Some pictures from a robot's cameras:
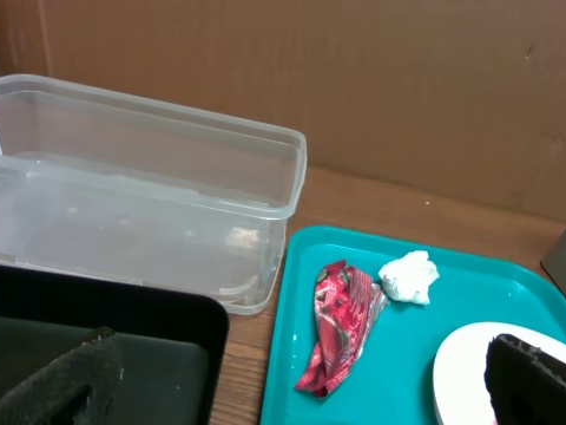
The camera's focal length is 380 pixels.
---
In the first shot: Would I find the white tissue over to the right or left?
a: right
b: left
a: right
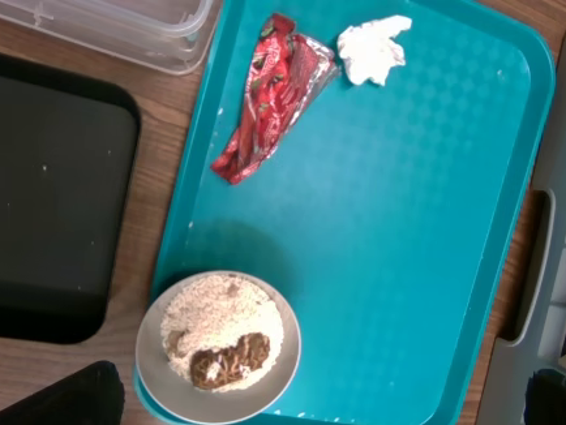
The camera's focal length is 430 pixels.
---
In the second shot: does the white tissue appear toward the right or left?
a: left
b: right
b: right
